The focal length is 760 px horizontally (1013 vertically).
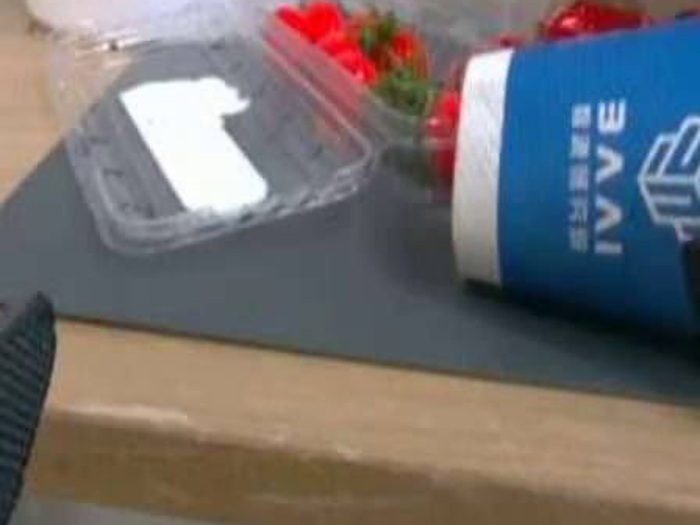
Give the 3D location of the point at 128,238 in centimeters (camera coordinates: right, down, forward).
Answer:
(-7.1, -0.6, 24.4)

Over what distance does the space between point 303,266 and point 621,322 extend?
0.331 feet

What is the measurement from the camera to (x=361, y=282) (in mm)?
249

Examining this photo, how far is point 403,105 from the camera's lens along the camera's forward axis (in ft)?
1.126

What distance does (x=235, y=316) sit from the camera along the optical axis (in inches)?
8.85

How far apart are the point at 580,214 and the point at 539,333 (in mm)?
32

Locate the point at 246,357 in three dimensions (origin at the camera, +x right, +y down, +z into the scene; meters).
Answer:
(-0.029, 0.020, 0.212)

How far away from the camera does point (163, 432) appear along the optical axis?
18.8 cm

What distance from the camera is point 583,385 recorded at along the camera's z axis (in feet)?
0.714

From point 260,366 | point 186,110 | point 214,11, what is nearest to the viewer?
point 260,366

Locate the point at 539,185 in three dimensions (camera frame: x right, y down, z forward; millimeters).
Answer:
(55, -17, 224)

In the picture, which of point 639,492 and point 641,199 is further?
point 641,199

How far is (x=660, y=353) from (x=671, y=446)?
3.6 cm

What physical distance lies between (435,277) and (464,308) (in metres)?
0.016

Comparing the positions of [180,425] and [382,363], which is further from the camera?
[382,363]

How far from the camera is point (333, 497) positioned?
0.623 ft

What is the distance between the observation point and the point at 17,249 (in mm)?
242

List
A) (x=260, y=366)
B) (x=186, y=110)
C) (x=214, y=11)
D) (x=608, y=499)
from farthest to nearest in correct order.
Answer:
(x=214, y=11)
(x=186, y=110)
(x=260, y=366)
(x=608, y=499)

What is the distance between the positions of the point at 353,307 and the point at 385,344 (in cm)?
1.8

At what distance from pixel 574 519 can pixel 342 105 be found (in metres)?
0.167

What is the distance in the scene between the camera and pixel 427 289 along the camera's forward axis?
0.250 m

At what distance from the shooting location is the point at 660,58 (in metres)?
0.219

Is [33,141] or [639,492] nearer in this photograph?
[639,492]
